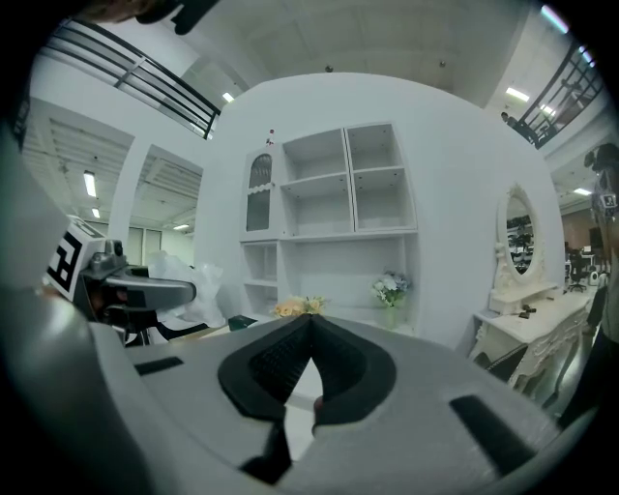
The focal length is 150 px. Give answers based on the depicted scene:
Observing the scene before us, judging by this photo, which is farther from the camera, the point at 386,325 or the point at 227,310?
the point at 227,310

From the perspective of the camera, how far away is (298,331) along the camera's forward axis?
82 mm

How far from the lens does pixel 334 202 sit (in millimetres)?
955

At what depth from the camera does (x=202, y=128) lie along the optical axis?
163.4cm

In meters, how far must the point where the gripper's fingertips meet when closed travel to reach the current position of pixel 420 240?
0.671

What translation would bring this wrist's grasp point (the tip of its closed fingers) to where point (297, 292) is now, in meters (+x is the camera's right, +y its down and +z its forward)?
(-0.095, 0.282, 0.858)

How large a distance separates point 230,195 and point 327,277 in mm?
1216

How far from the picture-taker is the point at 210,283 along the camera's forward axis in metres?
0.177

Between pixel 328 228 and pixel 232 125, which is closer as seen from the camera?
pixel 328 228

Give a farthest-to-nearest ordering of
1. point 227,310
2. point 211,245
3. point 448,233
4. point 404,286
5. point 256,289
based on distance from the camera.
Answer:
1. point 211,245
2. point 227,310
3. point 256,289
4. point 448,233
5. point 404,286

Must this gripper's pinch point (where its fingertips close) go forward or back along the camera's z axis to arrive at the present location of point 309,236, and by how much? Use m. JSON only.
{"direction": "forward", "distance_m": 0.637}

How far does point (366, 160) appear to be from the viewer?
2.945 feet

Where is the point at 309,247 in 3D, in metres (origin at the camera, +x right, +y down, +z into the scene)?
(-0.022, 0.030, 1.008)

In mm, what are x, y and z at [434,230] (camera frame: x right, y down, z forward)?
(735, -78, 722)

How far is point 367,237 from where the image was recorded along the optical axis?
2.454ft

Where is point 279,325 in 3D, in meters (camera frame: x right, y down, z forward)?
(-0.021, 0.052, 0.083)

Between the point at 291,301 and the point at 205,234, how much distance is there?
1.494 metres

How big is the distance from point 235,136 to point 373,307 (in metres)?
2.216

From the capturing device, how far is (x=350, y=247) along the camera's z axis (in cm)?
91.3

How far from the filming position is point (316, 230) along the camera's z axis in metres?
0.983

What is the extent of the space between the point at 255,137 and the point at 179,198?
9.792ft

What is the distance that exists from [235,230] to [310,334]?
4.488ft

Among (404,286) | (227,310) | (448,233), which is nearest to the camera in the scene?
(404,286)

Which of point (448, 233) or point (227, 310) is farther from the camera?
point (227, 310)

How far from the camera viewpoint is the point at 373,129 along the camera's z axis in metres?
0.685

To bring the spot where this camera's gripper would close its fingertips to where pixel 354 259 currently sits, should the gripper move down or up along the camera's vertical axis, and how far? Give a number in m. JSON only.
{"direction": "down", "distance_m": 0.048}

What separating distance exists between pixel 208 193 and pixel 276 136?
106.2 centimetres
